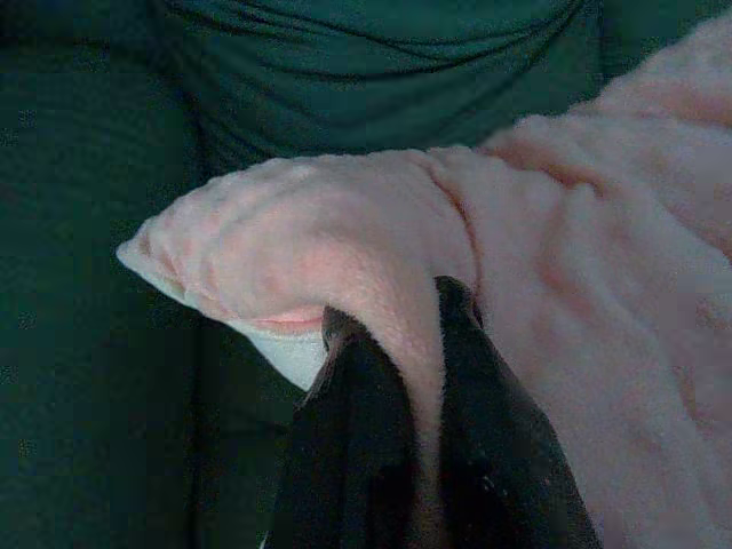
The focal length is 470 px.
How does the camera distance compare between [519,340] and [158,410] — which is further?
[158,410]

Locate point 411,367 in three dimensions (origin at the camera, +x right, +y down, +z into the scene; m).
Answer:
(0.005, 0.013, 0.065)

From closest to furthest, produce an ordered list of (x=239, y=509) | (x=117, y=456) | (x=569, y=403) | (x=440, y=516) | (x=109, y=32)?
(x=440, y=516) → (x=569, y=403) → (x=117, y=456) → (x=239, y=509) → (x=109, y=32)

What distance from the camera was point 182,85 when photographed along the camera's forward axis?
452mm

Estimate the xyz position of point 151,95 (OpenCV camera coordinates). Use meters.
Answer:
(-0.209, -0.166, 0.434)

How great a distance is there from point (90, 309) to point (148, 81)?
0.27 metres

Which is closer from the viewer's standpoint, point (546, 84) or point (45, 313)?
point (45, 313)

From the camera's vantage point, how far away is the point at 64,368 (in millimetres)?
245

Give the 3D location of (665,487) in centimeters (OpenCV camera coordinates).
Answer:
(4.7, 3.5, 7.4)

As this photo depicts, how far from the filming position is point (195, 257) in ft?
0.42

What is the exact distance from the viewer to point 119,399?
0.26 meters

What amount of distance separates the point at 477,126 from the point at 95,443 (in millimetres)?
435

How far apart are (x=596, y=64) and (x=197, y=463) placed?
573 millimetres

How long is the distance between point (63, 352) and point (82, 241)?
82 mm

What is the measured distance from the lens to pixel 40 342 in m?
0.24

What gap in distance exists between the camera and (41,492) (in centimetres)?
20.8

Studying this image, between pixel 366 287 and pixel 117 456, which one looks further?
pixel 117 456

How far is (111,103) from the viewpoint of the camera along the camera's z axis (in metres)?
0.40

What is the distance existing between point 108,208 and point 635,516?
1.156 feet

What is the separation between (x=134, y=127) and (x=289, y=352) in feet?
1.16

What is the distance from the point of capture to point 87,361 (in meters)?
0.26

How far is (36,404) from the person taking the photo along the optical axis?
8.92 inches

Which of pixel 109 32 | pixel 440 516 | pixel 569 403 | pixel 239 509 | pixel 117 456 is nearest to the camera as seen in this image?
pixel 440 516
